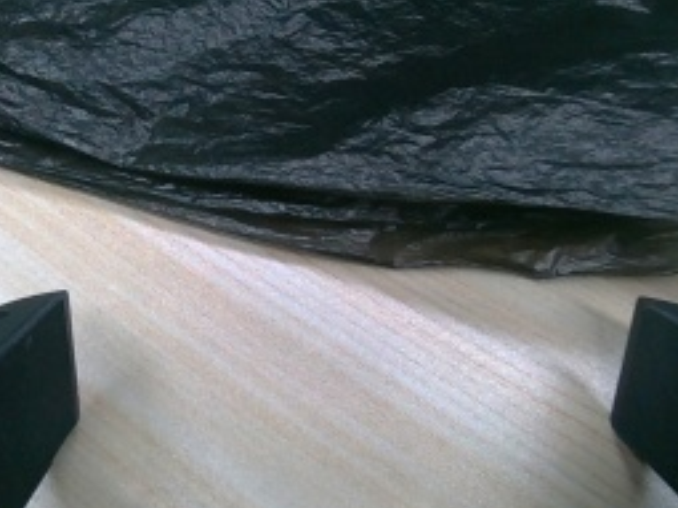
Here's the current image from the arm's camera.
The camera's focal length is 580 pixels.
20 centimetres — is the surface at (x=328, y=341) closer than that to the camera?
Yes
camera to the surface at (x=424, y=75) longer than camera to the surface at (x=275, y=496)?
Yes
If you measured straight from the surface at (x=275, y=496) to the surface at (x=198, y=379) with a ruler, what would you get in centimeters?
2.7
